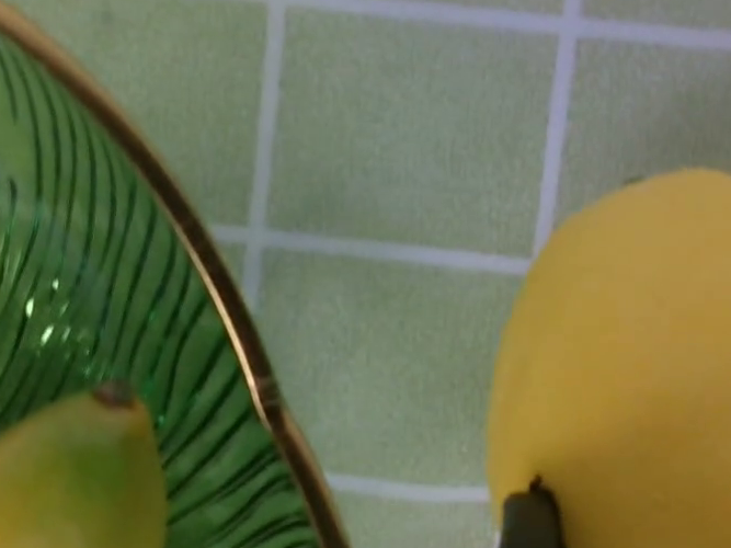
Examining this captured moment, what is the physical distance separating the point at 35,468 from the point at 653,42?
4.77 inches

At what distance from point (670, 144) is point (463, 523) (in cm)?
7.6

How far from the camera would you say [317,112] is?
179 millimetres

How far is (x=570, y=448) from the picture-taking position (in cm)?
11.0

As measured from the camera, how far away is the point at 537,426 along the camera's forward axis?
4.57 inches

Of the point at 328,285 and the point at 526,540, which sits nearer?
the point at 526,540

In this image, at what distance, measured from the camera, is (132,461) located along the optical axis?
0.145 meters

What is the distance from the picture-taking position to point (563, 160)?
0.569 feet

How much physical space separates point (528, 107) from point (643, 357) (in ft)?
0.247

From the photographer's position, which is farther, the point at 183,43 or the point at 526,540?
the point at 183,43

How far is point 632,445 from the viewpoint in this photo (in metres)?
0.105

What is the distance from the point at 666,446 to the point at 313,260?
0.088 metres

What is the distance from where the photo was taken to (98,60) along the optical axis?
18.3cm

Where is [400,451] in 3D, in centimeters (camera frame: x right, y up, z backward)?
(0.6, -3.1, -17.5)

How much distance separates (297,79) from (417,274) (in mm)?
41

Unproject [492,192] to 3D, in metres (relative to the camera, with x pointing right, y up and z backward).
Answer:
(0.022, 0.014, -0.175)

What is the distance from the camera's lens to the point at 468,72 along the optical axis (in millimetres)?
176

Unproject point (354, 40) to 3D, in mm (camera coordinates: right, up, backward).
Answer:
(-2, 41, -179)

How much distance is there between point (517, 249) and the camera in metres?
0.174

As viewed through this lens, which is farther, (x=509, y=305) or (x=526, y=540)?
(x=509, y=305)

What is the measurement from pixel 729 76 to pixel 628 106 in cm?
1.8
